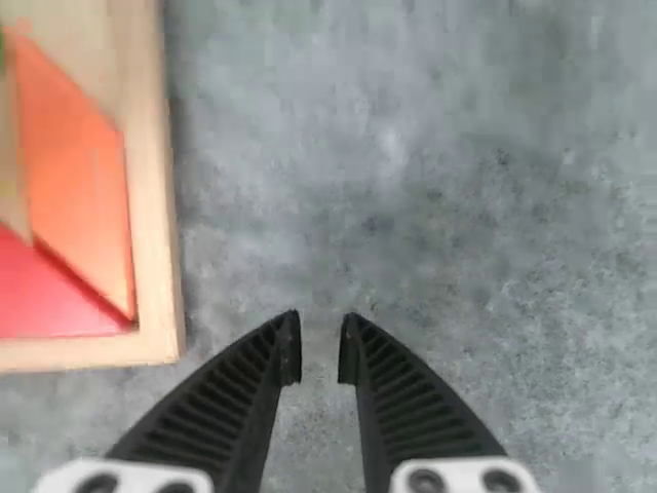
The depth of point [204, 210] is 13 centimeters.
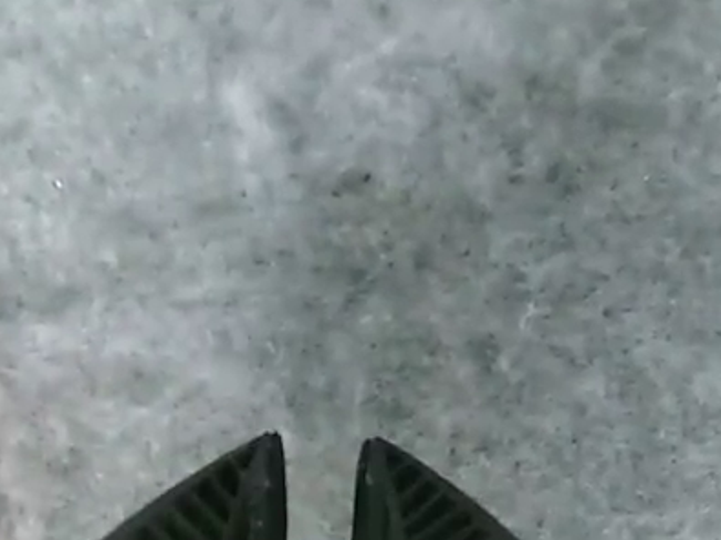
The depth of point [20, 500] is 14 centimeters.
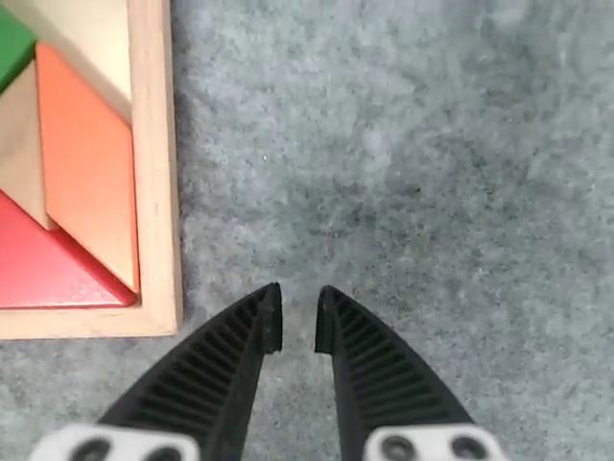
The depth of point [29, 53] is 12 centimeters.
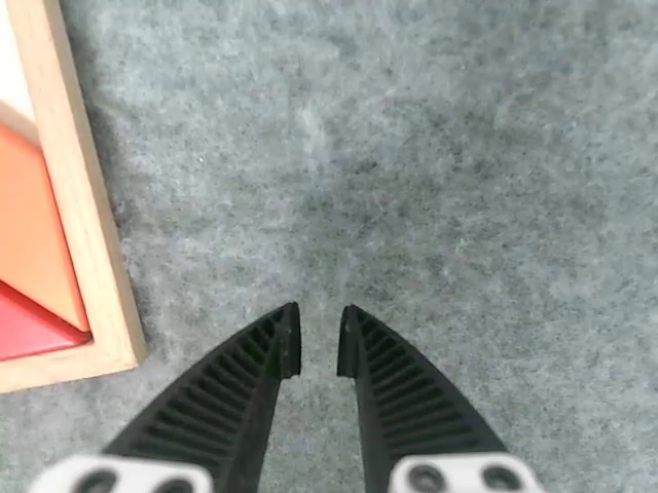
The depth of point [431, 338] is 14 centimeters.
